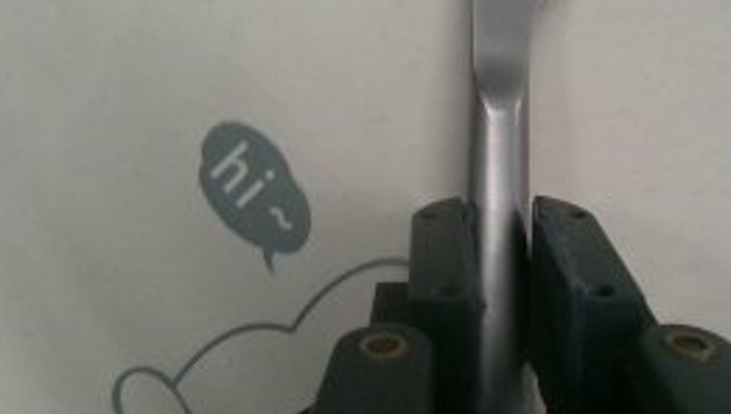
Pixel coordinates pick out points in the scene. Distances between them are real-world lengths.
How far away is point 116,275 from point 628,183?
0.356 feet

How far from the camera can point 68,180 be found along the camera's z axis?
14.0 centimetres

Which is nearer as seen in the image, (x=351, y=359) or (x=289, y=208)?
(x=351, y=359)

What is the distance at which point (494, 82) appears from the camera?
0.099m

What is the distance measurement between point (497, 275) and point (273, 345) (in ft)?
0.181

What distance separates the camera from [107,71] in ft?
0.463

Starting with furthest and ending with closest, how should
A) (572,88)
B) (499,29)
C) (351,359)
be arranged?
1. (572,88)
2. (499,29)
3. (351,359)

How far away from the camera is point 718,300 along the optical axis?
11.2 cm

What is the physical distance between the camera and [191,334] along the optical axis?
13.1cm

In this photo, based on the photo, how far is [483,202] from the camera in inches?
3.78

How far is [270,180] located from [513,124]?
0.056 meters

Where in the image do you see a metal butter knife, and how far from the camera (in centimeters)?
(513,60), 10.1 centimeters

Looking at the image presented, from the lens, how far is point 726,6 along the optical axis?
0.387 feet

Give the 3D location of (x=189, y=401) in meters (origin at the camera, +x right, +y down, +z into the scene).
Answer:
(-0.036, 0.040, 0.129)

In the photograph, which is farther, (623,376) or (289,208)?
(289,208)

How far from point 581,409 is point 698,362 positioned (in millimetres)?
16

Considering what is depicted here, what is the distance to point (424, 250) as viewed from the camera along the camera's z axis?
0.277 feet

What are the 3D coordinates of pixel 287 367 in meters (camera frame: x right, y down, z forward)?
(-0.015, 0.033, 0.127)
